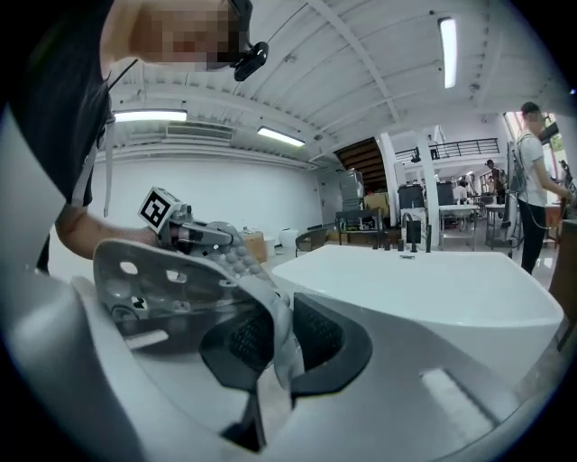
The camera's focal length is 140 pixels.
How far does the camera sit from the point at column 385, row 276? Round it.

I'd estimate 0.6 metres.

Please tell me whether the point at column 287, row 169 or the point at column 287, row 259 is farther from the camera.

The point at column 287, row 169 is further.

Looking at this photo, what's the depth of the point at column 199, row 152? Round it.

Maybe 2.3 metres.

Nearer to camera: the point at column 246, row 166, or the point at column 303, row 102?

The nearer one is the point at column 303, row 102.

